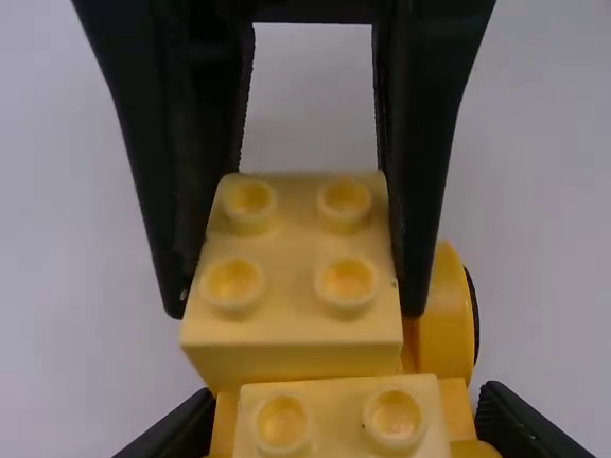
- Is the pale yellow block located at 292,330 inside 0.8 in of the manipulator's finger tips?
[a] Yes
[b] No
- [b] No
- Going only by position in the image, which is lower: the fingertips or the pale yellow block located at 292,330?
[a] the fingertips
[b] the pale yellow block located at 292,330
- [a] the fingertips
